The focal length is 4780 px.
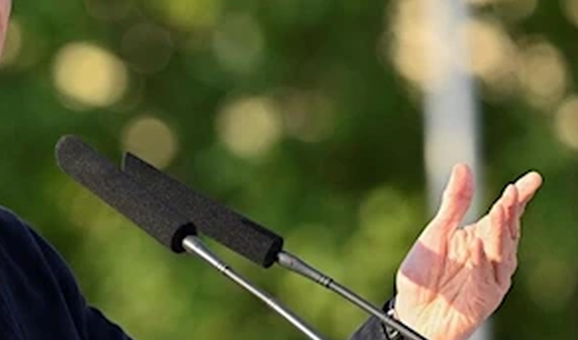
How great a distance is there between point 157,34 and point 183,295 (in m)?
1.62

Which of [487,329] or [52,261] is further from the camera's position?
[487,329]

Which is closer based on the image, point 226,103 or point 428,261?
point 428,261

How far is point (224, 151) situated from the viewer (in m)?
21.9

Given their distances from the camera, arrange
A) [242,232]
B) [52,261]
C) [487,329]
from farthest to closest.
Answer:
[487,329] > [52,261] > [242,232]

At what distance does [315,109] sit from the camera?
902 inches

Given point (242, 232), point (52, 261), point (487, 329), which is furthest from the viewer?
point (487, 329)

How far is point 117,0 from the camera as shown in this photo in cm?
2260

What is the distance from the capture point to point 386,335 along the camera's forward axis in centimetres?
608

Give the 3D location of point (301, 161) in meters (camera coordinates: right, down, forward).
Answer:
(0.06, -0.04, 22.48)

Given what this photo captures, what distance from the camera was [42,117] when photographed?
2173 cm

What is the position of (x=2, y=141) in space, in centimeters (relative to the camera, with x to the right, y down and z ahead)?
(-129, -13, 2160)

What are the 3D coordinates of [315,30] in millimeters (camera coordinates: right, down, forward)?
(125, -654, 22441)

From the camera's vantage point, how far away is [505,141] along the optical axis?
22298 millimetres

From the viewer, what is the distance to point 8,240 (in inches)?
264

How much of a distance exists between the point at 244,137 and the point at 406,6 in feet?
3.77

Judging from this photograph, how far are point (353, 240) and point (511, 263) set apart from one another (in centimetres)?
1573

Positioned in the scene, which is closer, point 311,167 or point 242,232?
point 242,232

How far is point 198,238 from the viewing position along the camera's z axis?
18.6 ft

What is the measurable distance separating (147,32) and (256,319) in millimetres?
1485

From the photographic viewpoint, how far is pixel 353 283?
21412 mm

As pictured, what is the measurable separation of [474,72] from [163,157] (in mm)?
1552

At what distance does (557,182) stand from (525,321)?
57.8 inches
